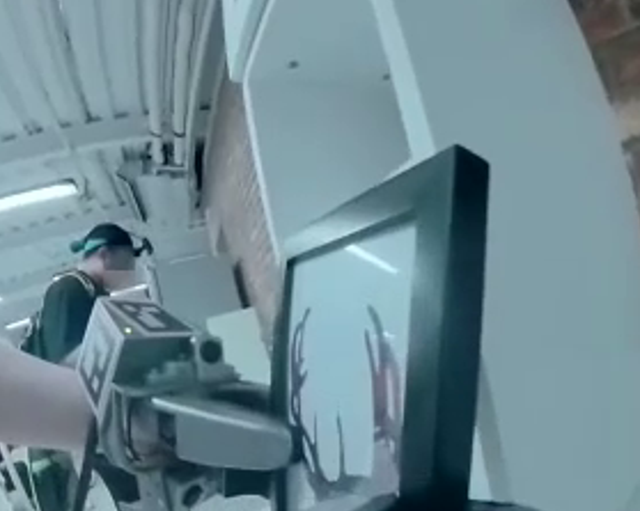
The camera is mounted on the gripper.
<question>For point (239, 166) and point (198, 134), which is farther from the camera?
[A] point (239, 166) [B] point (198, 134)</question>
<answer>B</answer>
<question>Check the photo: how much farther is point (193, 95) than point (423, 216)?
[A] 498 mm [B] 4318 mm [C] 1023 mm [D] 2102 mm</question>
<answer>D</answer>
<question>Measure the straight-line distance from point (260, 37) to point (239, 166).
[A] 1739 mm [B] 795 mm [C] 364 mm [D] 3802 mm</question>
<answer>A</answer>
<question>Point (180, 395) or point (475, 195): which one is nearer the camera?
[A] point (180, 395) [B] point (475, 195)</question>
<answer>B</answer>
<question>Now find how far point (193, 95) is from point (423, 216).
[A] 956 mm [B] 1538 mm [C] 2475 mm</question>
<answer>C</answer>
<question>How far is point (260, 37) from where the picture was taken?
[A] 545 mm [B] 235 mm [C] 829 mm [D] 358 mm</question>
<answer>D</answer>
